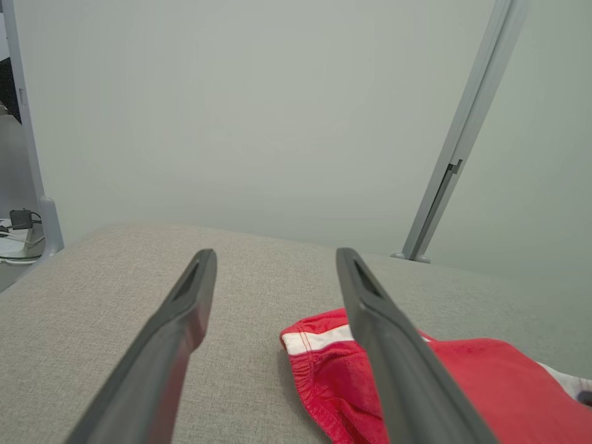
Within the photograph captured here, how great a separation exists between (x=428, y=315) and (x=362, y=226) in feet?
1.456

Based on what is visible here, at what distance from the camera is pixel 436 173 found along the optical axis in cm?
74.5

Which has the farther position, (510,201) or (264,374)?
(510,201)

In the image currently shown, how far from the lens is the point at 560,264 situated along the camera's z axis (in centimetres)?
83.1

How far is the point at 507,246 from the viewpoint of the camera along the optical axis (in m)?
0.818

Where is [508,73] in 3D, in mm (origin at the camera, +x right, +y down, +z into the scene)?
(453, -318, 658)

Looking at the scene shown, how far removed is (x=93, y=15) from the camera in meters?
0.604

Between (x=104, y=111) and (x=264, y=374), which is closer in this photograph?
(x=264, y=374)

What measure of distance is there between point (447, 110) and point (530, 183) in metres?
0.288

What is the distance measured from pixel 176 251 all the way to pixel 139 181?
42.8 cm

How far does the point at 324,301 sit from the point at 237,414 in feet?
0.546

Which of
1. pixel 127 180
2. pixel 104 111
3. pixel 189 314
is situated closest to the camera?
pixel 189 314

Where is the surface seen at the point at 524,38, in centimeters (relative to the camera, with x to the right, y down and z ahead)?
(47.0, -37.9, 63.2)

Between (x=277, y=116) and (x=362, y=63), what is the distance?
209 mm

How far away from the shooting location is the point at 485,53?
644mm

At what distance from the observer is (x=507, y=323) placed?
0.382m

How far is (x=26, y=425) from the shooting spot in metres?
0.191

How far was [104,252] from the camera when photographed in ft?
1.312

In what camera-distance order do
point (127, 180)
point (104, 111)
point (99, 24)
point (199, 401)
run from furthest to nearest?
point (127, 180) > point (104, 111) > point (99, 24) > point (199, 401)

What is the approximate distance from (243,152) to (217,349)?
535mm

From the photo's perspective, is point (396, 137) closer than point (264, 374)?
No

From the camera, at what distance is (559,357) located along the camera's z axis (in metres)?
0.337

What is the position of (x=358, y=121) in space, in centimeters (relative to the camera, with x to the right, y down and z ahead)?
(14.1, -22.7, 69.6)
